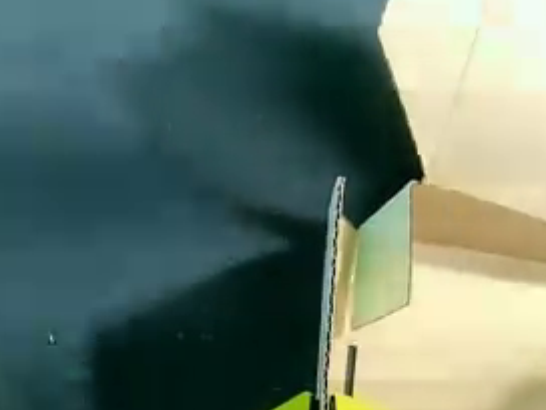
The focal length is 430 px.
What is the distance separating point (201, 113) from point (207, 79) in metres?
0.01

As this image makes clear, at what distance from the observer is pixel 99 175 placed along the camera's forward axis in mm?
139

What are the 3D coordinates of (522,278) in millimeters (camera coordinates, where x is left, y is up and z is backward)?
(-128, -36, -188)

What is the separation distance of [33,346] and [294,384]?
0.10 metres

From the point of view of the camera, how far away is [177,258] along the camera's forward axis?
142 mm

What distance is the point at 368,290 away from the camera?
131mm

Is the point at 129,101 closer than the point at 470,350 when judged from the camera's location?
Yes

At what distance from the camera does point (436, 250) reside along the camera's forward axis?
0.569 ft

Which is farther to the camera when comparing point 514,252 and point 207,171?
point 514,252

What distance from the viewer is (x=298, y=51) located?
170 millimetres

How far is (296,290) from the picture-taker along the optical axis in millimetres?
153

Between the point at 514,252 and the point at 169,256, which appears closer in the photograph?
the point at 169,256

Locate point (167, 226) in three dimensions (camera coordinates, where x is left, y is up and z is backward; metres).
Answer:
(0.036, -0.007, -0.143)

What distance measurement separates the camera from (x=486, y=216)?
5.87 inches

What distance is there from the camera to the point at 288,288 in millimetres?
152

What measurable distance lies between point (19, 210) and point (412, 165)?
0.518 ft

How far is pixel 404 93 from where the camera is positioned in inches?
4.50

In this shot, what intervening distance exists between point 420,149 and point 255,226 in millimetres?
64

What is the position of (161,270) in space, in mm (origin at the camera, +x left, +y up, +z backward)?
(38, -22, -140)

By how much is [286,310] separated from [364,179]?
61 millimetres

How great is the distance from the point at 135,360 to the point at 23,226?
0.197ft

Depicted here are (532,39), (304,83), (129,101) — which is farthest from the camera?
(304,83)

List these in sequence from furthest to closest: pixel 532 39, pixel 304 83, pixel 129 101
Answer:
pixel 304 83
pixel 129 101
pixel 532 39
